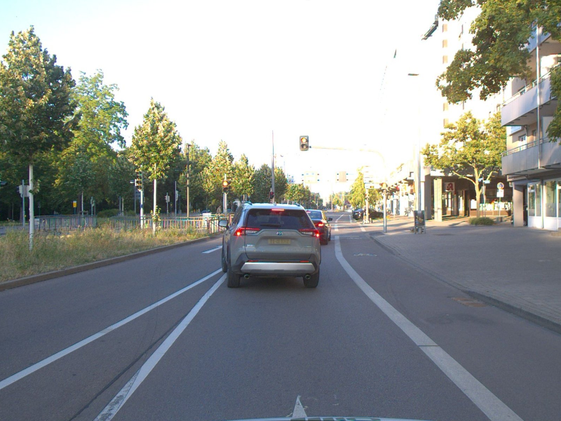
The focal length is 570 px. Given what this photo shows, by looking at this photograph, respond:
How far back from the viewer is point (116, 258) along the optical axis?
53.1 feet

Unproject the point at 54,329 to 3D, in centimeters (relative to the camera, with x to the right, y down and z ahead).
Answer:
(-291, 146, 746)

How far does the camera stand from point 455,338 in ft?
22.8

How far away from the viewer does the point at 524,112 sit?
28794 millimetres

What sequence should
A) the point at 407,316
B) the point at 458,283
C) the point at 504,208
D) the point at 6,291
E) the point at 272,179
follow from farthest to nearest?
the point at 272,179
the point at 504,208
the point at 458,283
the point at 6,291
the point at 407,316

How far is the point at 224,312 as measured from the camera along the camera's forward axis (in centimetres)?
866

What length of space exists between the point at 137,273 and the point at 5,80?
21.1 ft

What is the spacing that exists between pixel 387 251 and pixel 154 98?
12942mm

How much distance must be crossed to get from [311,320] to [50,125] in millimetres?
11331

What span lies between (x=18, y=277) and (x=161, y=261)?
17.9 feet

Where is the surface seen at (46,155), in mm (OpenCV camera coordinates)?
(-6712, -1517, 16575)

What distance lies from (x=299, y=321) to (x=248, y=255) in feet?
8.39

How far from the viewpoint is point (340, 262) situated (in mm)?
16858

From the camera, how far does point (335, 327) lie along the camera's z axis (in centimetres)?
768

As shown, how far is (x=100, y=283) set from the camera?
11.9 m

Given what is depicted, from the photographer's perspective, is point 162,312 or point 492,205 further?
point 492,205

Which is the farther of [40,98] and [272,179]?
[272,179]

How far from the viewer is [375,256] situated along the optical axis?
62.8ft

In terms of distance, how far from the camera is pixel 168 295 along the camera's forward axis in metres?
10.4

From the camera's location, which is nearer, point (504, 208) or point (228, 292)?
point (228, 292)

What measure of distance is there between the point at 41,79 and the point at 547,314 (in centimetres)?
1354

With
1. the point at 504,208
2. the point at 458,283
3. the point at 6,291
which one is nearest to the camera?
the point at 6,291

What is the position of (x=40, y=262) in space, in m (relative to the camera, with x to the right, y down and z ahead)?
(-5.91, 1.23, 14.23)
